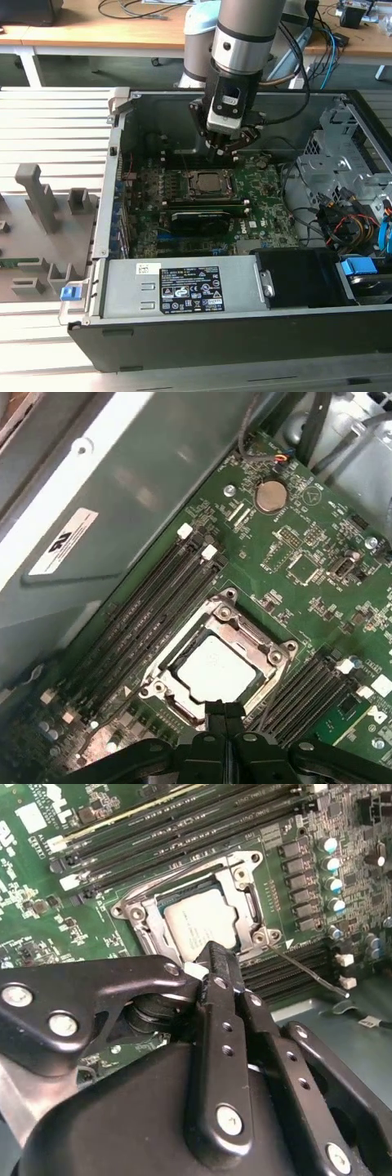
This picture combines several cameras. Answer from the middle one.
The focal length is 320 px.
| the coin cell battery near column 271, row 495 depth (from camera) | 8.4 in. |
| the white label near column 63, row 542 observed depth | 4.7 in. |
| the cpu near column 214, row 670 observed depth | 8.8 in. |
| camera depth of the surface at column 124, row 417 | 3.0 in. |
